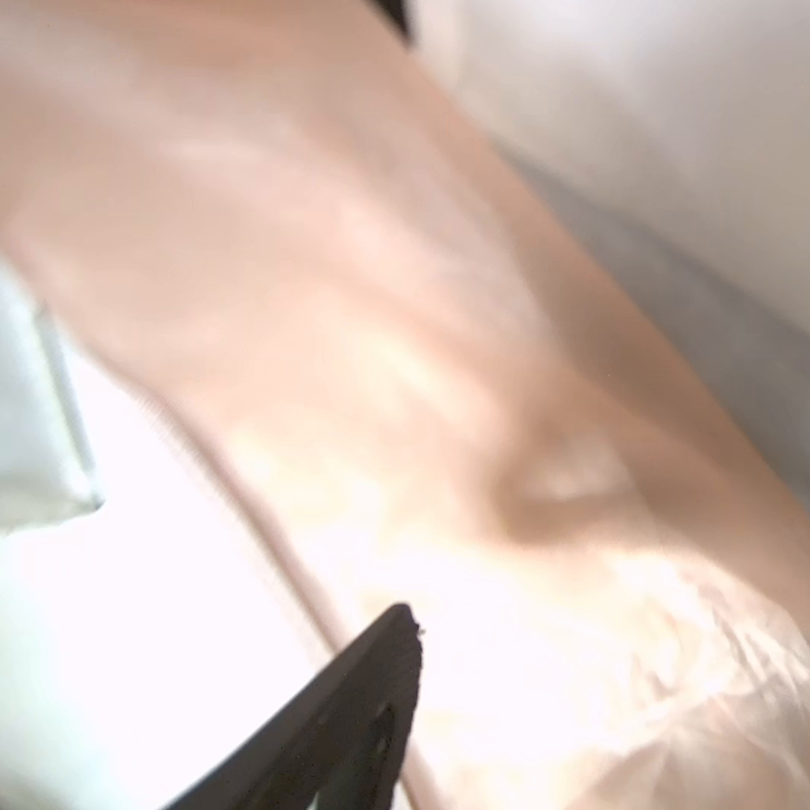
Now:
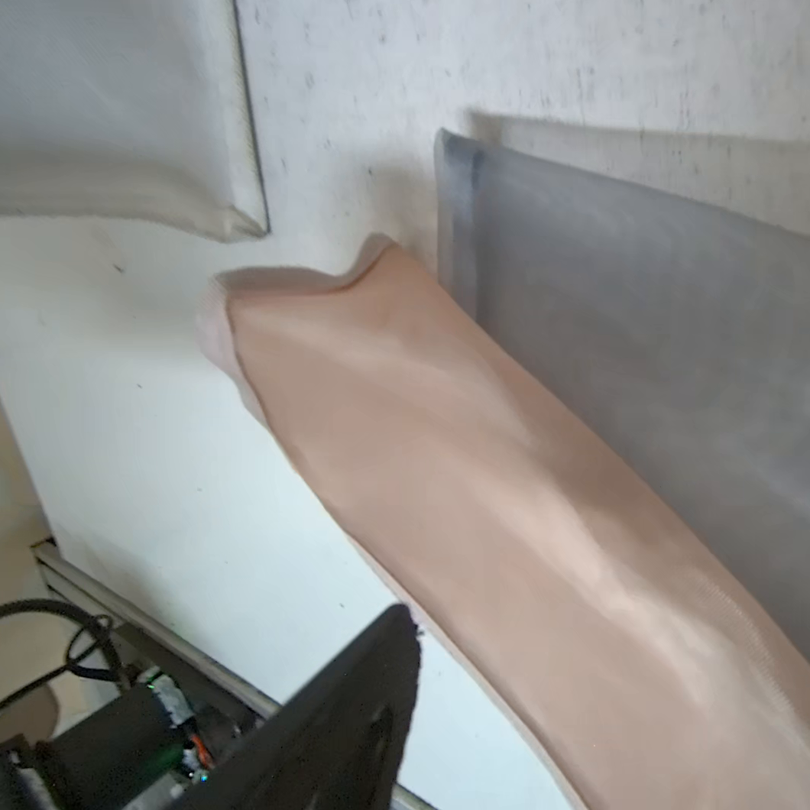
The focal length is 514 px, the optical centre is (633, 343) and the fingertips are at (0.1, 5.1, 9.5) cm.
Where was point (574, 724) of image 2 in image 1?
out of view
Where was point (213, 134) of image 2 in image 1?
[42, 442]
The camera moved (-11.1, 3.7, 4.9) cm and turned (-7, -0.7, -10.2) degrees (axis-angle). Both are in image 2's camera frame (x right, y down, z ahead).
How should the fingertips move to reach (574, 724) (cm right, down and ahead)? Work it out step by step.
In image 1: out of view, so can't triangulate
Estimated depth ≈ 15.5 cm
Right of the camera ≈ -1.8 cm
Down from the camera ≈ 10.8 cm
Offset = (right, down, depth) - fingertips = (-1.8, 10.8, 15.5) - (0.1, 5.1, 9.5) = (-1.9, 5.7, 6.0) cm
Between the fingers? no
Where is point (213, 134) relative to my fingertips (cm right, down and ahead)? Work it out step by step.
In image 1: (42, 442)
Lens distortion: small
Without the rotation = (42, 442) rotated by (7, 0.7, 10.2) degrees = (56, 274)
Shift in x = 56 - 213 = -157 px
Pixels from centre = 56 - 633 = -577 px
Depth = (focal length × move right - pixels from centre × move ahead) / shift = (514 × (-11.1) - (-577) × 4.9) / (-157) = (-5705.4 - (-2827.3)) / (-157) = -2878.1 / (-157) = 18.3 cm
Right of the camera ≈ -15.1 cm
Down from the camera ≈ -6.9 cm
Offset = (right, down, depth) - fingertips = (-15.1, -6.9, 18.3) - (0.1, 5.1, 9.5) = (-15.2, -12.0, 8.8) cm
Between the fingers? no
